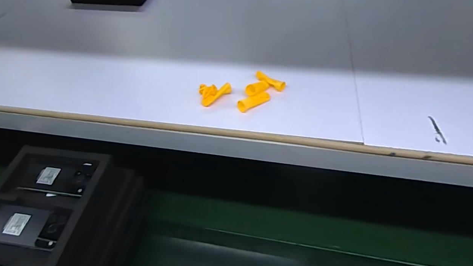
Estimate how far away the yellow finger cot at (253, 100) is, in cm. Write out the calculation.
Endpoints: (237, 108), (268, 93)
Actual size ≈ 5.7 cm
Apparent size = √((268 - 237)² + (108 - 93)²) = 34 px
Focal length ≈ 280 px
Depth = focal length × actual size / apparent size = 280 × 5.7 / 34 = 46.9 cm
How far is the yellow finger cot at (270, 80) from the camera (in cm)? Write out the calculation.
Endpoints: (255, 74), (284, 88)
Actual size ≈ 5.8 cm
Apparent size = √((284 - 255)² + (88 - 74)²) = 32 px
Depth = focal length × actual size / apparent size = 280 × 5.8 / 32 = 50.8 cm
